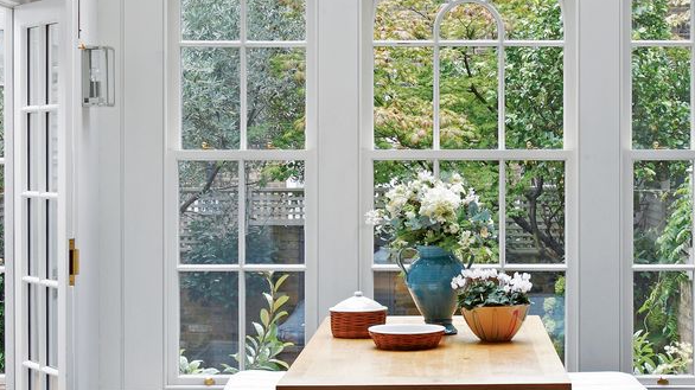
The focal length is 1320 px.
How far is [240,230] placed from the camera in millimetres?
6528

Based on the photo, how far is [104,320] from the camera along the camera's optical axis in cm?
645

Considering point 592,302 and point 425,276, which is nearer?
point 425,276

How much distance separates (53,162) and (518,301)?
204cm

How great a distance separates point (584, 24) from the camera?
6296 millimetres

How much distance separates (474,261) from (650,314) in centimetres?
91

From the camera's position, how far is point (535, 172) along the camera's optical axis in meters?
6.47

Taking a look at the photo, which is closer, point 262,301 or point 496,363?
point 496,363

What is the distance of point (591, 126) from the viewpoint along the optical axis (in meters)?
6.29

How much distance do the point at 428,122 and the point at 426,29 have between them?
1.50 feet

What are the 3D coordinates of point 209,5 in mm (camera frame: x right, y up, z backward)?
(-666, 921, -6591)

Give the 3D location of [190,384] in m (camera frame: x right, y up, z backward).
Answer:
(-0.77, -0.94, -6.53)

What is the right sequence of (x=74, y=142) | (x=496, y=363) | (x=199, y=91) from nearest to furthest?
(x=496, y=363)
(x=74, y=142)
(x=199, y=91)

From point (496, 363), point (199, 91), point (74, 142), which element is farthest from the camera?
point (199, 91)

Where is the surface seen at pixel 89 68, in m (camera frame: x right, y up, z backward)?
(-1.14, 0.56, -6.07)

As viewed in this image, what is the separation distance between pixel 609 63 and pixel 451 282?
75.0 inches

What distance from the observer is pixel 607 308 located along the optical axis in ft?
20.5

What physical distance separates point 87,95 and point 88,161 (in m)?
0.33

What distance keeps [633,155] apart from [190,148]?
2.17 meters

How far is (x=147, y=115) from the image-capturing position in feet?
21.2

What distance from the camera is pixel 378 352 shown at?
15.1 feet

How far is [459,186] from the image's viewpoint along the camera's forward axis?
4.93 meters
